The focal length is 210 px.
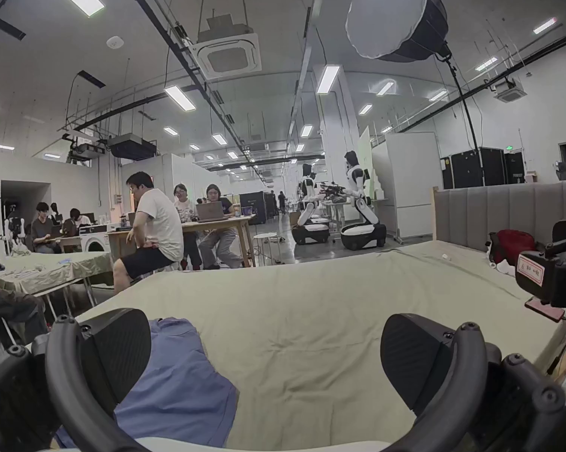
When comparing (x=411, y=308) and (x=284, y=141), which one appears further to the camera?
(x=284, y=141)

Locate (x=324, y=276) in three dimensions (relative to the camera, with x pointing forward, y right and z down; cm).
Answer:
(102.3, 20.7, 25.1)

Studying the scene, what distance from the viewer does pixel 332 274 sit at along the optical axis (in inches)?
40.41

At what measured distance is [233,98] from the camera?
256.38 inches

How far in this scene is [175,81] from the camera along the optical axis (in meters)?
4.359

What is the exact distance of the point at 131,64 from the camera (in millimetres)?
3487

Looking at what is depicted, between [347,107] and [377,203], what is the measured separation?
366.2cm

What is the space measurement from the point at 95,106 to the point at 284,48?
21.293 ft

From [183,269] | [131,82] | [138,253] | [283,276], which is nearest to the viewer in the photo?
[283,276]

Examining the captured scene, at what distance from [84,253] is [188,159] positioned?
280.81 inches

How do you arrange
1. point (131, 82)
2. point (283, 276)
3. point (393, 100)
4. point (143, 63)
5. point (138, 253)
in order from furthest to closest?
1. point (393, 100)
2. point (131, 82)
3. point (143, 63)
4. point (138, 253)
5. point (283, 276)

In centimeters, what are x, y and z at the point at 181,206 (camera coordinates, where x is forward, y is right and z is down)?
(276.7, -142.3, -25.9)

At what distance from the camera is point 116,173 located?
19.353 ft

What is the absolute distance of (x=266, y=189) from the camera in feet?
27.184

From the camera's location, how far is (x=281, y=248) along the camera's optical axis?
396.9 cm

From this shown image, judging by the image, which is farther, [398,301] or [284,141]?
[284,141]

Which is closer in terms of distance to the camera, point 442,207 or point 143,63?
point 442,207

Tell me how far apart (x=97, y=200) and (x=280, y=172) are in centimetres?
701.6

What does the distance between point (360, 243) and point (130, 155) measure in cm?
727.0

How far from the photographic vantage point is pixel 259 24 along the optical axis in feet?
10.988

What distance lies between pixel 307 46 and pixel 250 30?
6.444 feet

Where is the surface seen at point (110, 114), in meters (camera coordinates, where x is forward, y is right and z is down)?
(3.586, -4.209, -2.728)

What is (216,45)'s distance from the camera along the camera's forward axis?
2.224 m
